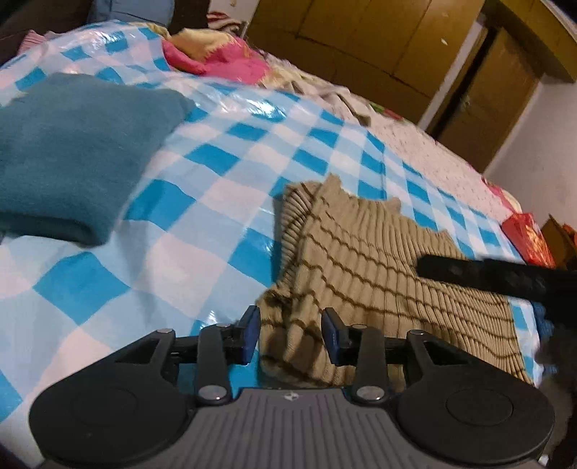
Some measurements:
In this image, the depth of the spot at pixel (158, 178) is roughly 23.7 cm.
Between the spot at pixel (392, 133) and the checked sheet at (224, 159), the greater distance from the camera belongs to the spot at pixel (392, 133).
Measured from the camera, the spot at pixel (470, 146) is 226.4 cm away.
